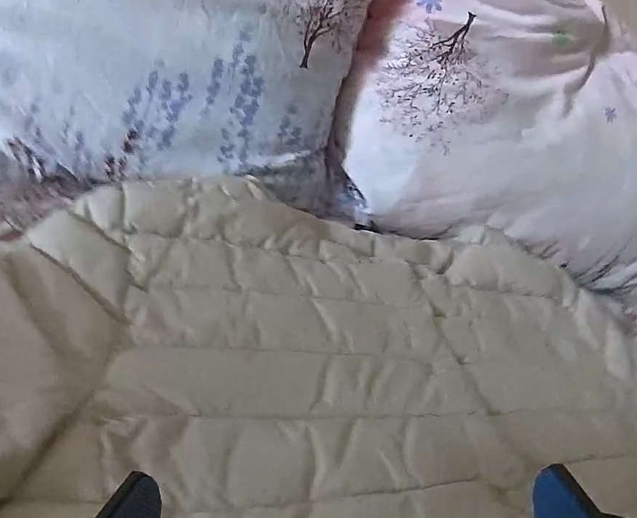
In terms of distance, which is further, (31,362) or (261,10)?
(261,10)

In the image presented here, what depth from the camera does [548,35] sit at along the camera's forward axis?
35.3cm

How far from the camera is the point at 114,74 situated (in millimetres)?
299

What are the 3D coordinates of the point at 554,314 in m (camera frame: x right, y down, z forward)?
(0.217, 0.045, 0.373)

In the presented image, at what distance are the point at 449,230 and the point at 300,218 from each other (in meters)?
0.146

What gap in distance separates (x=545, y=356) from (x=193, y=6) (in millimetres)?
378

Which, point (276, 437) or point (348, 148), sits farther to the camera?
point (348, 148)

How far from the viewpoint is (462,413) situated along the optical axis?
23.1 cm

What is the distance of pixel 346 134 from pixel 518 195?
0.166 m

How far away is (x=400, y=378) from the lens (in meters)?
0.241

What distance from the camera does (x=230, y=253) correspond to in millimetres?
280

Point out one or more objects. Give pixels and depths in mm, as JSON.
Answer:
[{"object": "large cream quilted coat", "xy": [319, 380], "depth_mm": 222}]

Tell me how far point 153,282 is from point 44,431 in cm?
11.3

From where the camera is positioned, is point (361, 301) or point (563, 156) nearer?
point (361, 301)

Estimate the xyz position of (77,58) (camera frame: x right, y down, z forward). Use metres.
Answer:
(-0.182, -0.162, 0.286)

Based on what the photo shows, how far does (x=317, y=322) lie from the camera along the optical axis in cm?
26.0

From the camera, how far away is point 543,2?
33.8cm

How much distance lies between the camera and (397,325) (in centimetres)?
28.2
